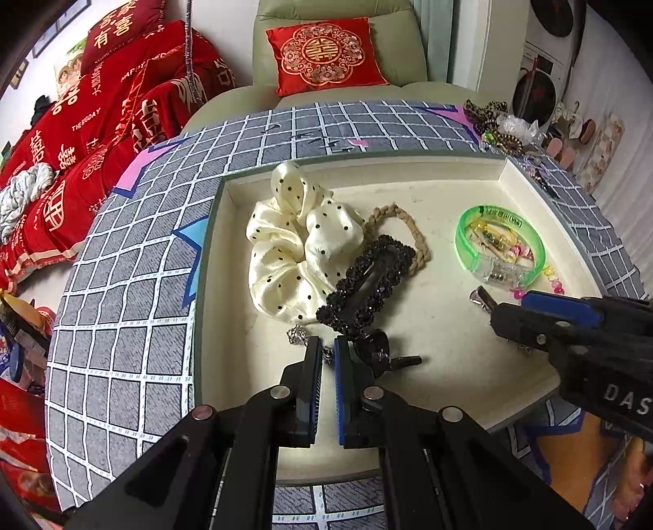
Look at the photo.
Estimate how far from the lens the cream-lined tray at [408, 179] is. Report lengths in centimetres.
21.4
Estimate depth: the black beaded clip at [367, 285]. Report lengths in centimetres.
14.1
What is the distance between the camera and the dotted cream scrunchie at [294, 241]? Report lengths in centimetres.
14.6
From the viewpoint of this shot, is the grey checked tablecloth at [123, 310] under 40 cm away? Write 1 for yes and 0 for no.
1
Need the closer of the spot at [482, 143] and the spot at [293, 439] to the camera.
spot at [293, 439]
